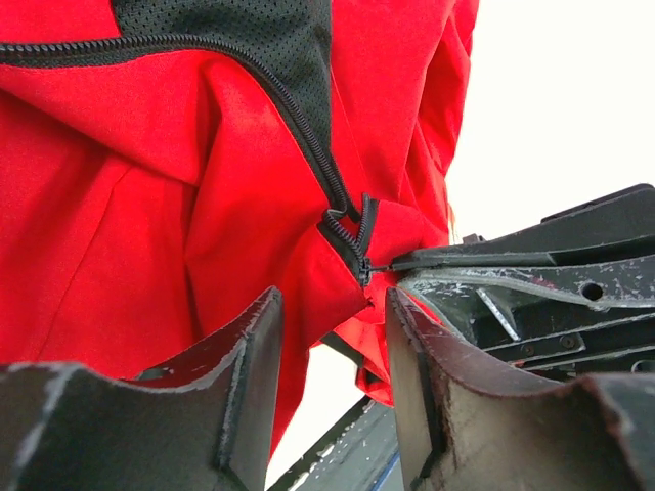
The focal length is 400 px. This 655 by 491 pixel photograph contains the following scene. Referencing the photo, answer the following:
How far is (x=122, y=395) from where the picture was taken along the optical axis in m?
0.042

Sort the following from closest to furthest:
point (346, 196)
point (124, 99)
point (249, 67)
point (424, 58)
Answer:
point (124, 99) < point (249, 67) < point (346, 196) < point (424, 58)

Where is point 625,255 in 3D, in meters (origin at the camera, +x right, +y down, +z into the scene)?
(0.129, 0.004, 0.173)

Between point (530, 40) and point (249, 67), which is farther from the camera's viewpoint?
point (530, 40)

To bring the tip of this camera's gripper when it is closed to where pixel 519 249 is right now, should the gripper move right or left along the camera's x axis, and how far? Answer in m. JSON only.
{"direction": "right", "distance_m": 0.080}

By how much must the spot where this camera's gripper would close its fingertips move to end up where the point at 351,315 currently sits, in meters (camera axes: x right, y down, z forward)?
(0.006, 0.008, 0.007)

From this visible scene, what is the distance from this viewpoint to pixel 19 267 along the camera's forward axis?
127 millimetres

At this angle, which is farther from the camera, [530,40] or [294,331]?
[530,40]

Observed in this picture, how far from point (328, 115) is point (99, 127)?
0.101 meters

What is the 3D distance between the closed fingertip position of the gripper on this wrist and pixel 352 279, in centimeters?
1.2

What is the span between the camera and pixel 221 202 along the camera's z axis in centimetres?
16.6

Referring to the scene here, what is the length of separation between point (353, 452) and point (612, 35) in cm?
71.1

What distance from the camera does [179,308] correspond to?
17.3cm

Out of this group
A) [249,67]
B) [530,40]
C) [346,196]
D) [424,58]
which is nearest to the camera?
[249,67]

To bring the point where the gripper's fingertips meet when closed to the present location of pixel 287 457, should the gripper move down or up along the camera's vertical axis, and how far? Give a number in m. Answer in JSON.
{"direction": "down", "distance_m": 0.111}

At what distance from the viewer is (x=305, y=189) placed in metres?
0.177

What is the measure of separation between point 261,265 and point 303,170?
46mm

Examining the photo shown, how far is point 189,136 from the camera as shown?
0.155 meters

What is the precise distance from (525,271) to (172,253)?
0.149 meters

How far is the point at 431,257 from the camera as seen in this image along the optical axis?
0.536 feet

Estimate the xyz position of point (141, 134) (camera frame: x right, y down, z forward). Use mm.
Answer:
(-67, -39, 140)

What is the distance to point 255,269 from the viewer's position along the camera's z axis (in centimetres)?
17.8

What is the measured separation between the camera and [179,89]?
0.474 ft

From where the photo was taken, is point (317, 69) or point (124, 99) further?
point (317, 69)

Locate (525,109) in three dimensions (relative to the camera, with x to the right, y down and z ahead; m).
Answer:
(0.337, -0.238, 0.694)

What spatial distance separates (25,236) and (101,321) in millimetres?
39

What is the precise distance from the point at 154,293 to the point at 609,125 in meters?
0.730
